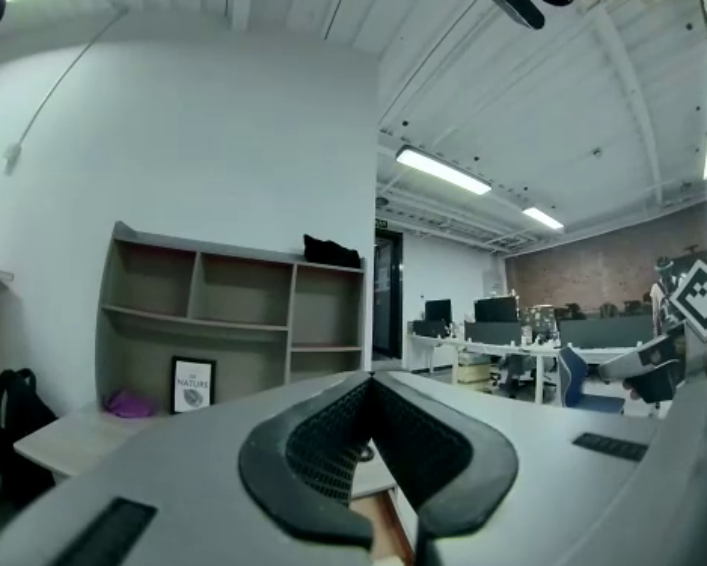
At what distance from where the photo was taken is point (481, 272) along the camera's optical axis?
4920 mm

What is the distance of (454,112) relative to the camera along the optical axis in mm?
1635

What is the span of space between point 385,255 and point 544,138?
3321mm

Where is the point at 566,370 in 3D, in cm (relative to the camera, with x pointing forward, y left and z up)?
(117.6, -144.6, -65.3)

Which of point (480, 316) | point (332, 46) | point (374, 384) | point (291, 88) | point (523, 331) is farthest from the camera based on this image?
point (480, 316)

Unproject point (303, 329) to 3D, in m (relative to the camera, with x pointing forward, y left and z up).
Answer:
(0.857, 0.189, -0.179)

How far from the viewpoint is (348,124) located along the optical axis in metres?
1.037

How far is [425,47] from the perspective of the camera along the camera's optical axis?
107.5 centimetres

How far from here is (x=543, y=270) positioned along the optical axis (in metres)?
4.157

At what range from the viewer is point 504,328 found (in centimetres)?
223.0

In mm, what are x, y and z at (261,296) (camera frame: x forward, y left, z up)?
(816, 339, -54)

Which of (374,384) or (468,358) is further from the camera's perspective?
(468,358)

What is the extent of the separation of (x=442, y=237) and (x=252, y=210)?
4.460m

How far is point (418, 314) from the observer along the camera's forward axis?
166.32 inches

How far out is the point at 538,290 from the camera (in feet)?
13.941

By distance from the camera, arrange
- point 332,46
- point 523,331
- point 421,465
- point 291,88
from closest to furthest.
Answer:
point 421,465 < point 291,88 < point 332,46 < point 523,331

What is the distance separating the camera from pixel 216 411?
0.073 m

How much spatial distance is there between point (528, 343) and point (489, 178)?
2.144 meters

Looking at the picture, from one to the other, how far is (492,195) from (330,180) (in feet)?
9.010

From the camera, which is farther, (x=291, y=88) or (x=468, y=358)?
(x=468, y=358)

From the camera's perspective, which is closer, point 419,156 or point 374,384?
point 374,384

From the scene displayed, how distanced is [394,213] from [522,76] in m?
2.857

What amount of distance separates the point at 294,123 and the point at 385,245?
146.81 inches
